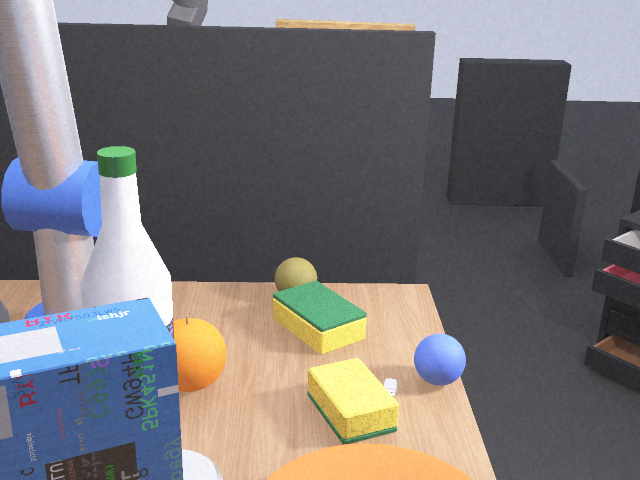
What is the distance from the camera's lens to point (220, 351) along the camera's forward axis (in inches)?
32.83

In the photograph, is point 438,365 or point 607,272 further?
point 607,272

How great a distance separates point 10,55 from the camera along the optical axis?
29.58 inches

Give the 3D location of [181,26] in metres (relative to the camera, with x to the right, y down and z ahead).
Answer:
(-0.197, -0.303, 1.122)

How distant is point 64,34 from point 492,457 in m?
1.32

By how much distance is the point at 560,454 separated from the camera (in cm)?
186.1

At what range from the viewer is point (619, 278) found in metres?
2.01

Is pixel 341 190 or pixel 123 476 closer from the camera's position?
pixel 123 476

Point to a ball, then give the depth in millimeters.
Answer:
(294, 273), 1020 millimeters

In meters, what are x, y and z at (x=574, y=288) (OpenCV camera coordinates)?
(0.861, 0.164, 2.672)

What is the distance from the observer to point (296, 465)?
0.71 metres

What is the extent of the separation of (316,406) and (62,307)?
1.021 feet

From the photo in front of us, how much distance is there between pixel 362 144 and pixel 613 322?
4.306ft

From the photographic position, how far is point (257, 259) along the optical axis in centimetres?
126.0

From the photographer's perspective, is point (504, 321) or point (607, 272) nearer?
point (607, 272)

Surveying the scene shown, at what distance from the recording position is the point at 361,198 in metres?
1.22

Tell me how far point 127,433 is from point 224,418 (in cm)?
41.2

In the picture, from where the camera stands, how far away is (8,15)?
730 mm
